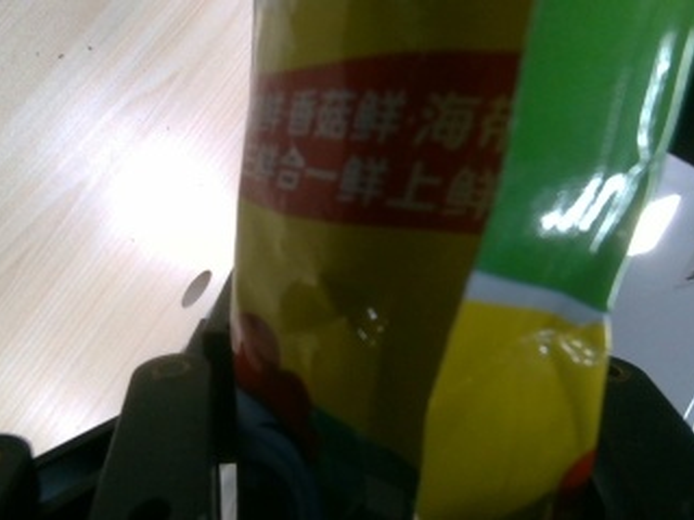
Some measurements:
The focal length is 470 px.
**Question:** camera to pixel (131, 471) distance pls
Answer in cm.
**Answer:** 5.5cm

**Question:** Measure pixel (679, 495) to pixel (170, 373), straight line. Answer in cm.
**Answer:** 7.0cm

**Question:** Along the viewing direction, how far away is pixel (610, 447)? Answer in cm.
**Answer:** 6.3cm

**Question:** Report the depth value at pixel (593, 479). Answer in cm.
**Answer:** 6.3cm

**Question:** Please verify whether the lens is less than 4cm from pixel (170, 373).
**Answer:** Nope

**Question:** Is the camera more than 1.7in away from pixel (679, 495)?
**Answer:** Yep

